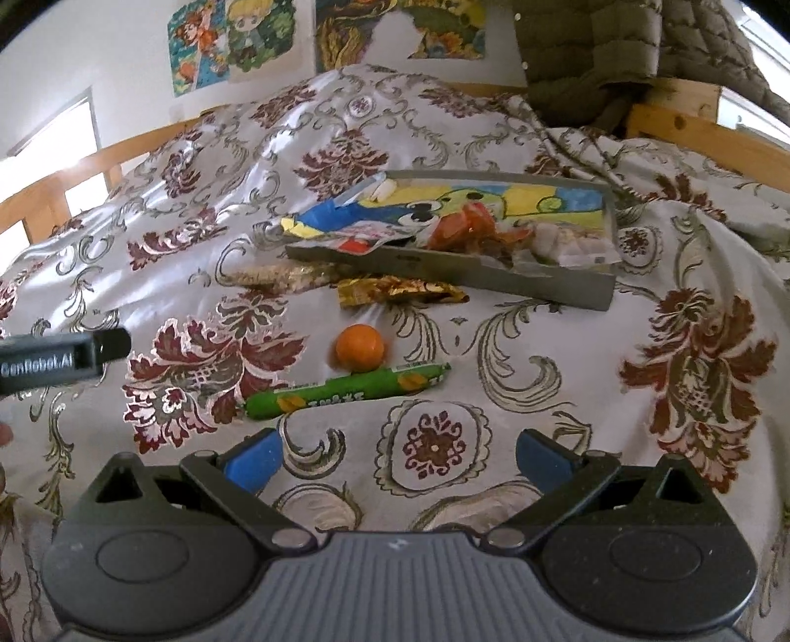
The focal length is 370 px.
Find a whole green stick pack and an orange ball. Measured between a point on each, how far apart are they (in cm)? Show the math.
Whole green stick pack: at (346, 390), depth ≈ 23.6 cm
Orange ball: at (361, 348), depth ≈ 25.5 cm
Difference in the image plane ≈ 2.8 cm
Depth difference = 25.5 - 23.6 = 1.9 cm
Distance = √(difference in the image plane² + depth difference²) = √(2.8² + 1.9²) = 3.4 cm
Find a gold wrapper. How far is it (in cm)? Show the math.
Position in the image: (400, 292)
Opposite edges: (338, 293), (457, 287)
Apparent size = √((457 - 338)² + (293 - 287)²) = 119 px
Real size ≈ 10.4 cm
Distance from the camera = focal length · real size / apparent size = 370 · 10.4 / 119 = 32.3 cm
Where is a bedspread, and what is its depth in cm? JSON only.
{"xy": [543, 356], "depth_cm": 24.3}
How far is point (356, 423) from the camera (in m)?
0.217
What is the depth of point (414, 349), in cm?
26.4
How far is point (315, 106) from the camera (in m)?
0.631
